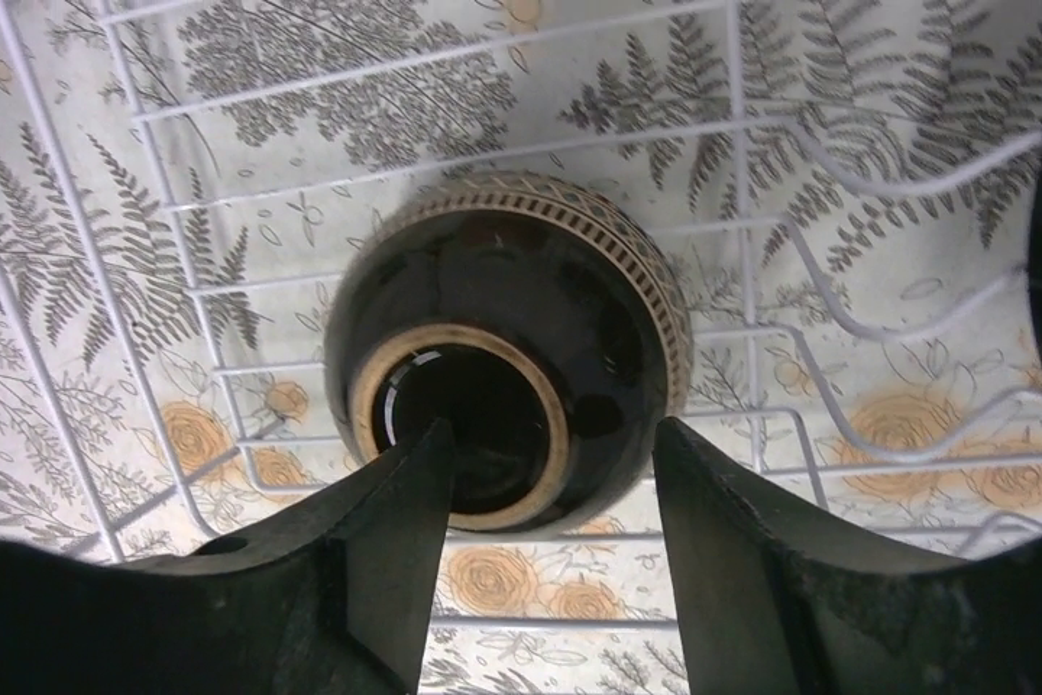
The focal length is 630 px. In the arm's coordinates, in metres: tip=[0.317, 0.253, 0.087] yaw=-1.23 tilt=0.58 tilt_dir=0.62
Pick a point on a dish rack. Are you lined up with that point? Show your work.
Dish rack: at (918, 459)
Where the gripper would land: (552, 431)
Offset right in the image ≈ 0.116 m
Offset up in the image ≈ -0.042 m
Image right, in the arm's axes = (cos(yaw), sin(yaw)) = (cos(-1.23), sin(-1.23)) = (0.334, -0.942)
Image up, in the arm's axes = (-sin(yaw), cos(yaw)) = (0.942, 0.334)
Move = offset right * image right + offset up * image up = 0.116 * (0.334, -0.942) + (-0.042) * (0.942, 0.334) = (-0.001, -0.123) m
New position = tip + move = (0.317, 0.253) + (-0.001, -0.123) = (0.316, 0.130) m
Distance to move = sqrt((-0.001)^2 + (-0.123)^2) = 0.123 m
Lined up (within 0.02 m)? 0.123 >= 0.02, so no
